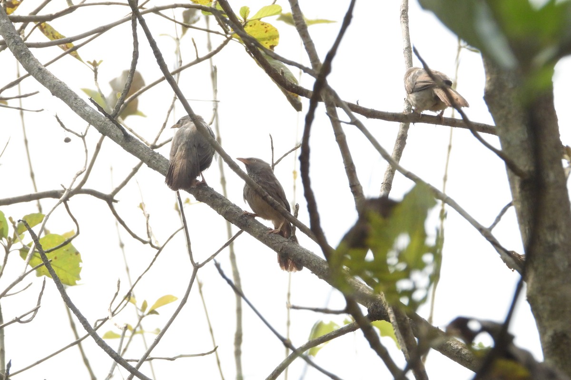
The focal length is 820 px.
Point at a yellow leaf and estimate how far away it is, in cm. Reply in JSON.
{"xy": [58, 259], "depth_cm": 175.8}
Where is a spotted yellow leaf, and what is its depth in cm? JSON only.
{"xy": [262, 33], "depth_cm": 164.6}
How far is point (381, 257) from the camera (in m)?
0.953
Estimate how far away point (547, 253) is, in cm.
98.5
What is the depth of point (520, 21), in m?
0.874
